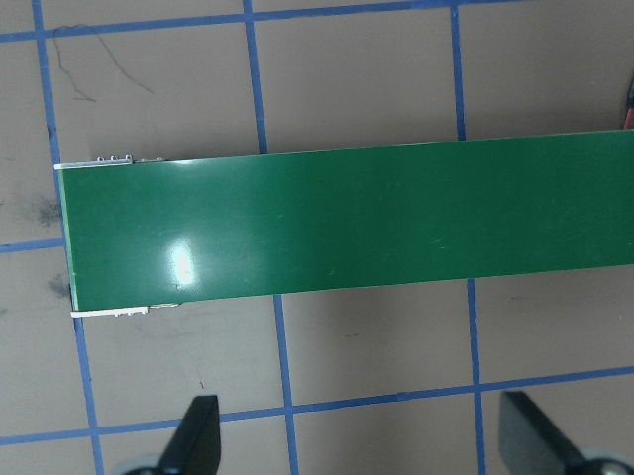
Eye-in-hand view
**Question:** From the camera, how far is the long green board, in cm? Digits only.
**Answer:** 48

